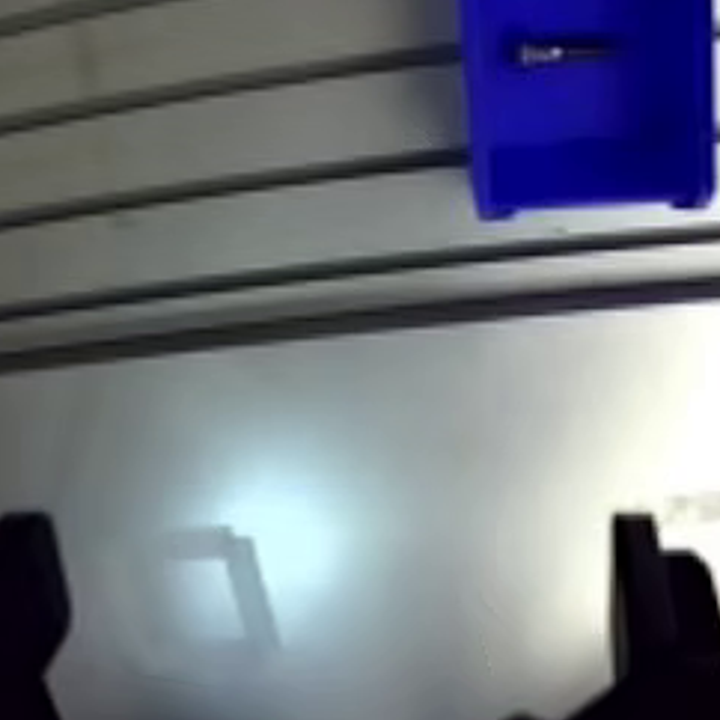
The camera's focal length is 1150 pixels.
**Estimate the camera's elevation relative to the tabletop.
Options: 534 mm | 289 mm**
534 mm

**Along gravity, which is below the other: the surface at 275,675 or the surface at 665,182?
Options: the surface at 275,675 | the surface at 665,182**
the surface at 275,675

